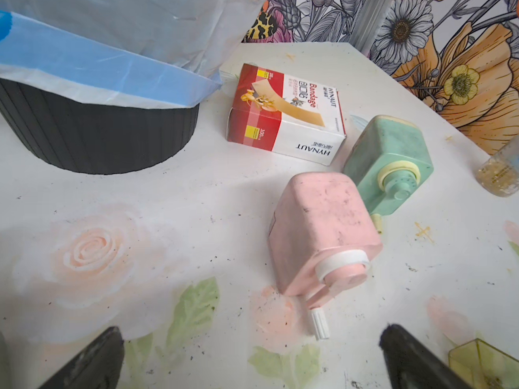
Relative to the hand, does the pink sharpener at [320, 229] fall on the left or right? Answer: right
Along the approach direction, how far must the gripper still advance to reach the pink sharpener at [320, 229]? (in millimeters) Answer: 80
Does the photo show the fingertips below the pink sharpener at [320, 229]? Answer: yes
